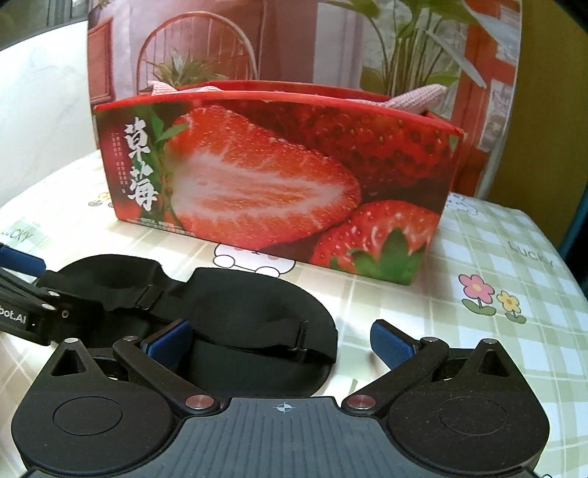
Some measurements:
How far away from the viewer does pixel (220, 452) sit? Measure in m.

0.041

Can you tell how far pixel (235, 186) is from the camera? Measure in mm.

201

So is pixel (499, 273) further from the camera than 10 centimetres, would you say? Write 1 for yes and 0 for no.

1

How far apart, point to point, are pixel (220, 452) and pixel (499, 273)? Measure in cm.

30.8

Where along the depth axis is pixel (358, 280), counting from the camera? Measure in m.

0.216

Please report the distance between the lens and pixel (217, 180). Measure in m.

0.202

